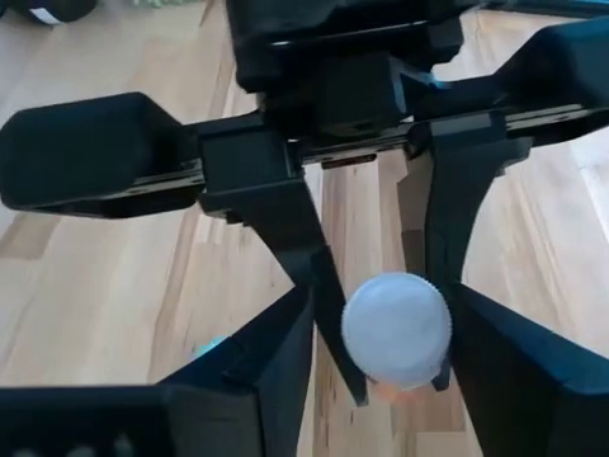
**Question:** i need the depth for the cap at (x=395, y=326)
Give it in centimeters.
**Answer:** 9.8 cm from the camera.

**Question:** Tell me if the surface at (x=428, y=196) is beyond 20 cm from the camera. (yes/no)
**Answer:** No

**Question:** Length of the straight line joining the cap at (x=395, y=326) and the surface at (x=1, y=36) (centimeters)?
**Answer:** 47.7 cm

